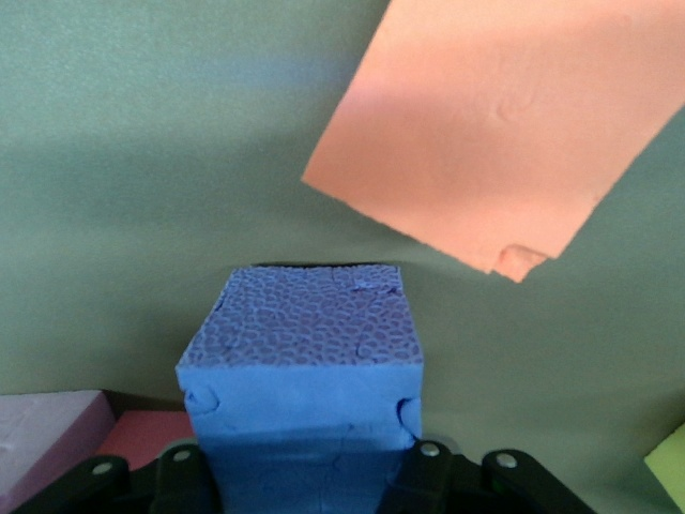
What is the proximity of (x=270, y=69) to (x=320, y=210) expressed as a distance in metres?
0.049

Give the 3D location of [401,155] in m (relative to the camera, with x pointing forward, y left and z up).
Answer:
(0.085, -0.012, 0.021)

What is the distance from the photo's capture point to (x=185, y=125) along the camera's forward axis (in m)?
0.141

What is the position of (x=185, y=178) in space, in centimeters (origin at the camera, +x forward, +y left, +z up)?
(14.9, 5.7, 2.9)

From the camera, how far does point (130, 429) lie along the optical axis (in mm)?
183

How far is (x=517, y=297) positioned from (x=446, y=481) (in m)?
0.084

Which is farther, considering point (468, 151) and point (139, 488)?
point (139, 488)

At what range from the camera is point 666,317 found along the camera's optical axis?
160 millimetres

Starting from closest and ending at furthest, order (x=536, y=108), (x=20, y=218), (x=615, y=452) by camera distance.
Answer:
(x=536, y=108) < (x=20, y=218) < (x=615, y=452)

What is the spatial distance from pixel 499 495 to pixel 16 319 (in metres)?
0.198

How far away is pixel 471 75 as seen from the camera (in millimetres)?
79

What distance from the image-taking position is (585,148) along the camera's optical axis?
82mm

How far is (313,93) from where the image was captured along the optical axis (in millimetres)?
135

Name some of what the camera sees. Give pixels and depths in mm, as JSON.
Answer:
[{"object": "purple block", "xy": [305, 364], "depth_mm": 97}]

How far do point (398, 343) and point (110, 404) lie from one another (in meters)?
0.160

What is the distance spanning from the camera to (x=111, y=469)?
0.106 meters

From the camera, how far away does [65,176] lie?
151 millimetres

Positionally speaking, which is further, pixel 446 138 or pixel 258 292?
pixel 258 292
